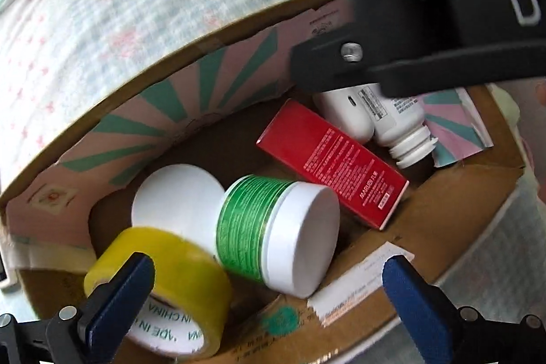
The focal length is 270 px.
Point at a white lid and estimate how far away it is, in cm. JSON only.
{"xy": [274, 236], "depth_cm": 13.5}
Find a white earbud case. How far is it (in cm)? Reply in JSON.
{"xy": [344, 108], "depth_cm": 18.0}
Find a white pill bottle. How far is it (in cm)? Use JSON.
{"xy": [402, 126], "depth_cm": 17.6}
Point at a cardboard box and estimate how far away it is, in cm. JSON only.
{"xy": [437, 209], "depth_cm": 15.7}
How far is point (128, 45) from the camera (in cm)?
22.7
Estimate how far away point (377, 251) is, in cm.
16.2
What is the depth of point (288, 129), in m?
0.178
